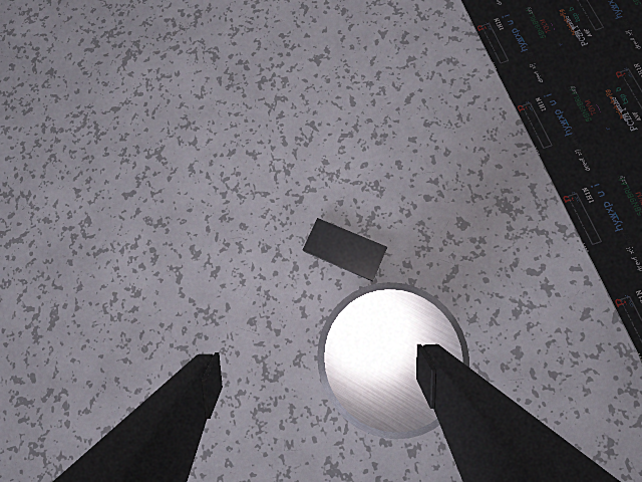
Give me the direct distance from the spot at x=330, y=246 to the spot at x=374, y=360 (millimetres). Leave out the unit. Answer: 132
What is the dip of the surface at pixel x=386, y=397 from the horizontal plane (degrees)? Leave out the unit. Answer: 0
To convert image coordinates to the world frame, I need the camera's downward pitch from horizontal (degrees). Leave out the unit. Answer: 76
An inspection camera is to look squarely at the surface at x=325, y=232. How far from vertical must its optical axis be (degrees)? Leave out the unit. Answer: 0
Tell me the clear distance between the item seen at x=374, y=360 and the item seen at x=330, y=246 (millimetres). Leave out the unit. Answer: 12
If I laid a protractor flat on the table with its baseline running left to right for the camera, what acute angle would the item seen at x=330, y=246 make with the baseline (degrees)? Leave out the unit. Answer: 25
